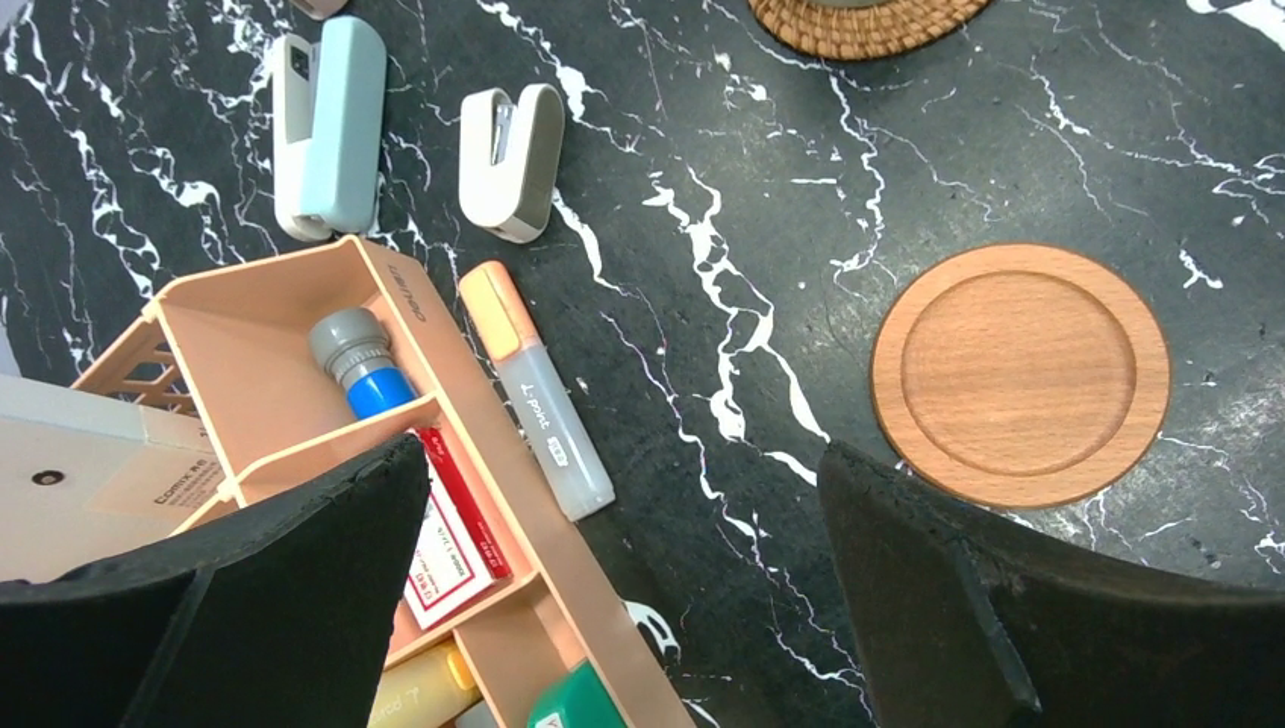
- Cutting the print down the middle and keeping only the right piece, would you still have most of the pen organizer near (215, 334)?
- No.
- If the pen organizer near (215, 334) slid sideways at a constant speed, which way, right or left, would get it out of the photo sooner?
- Left.
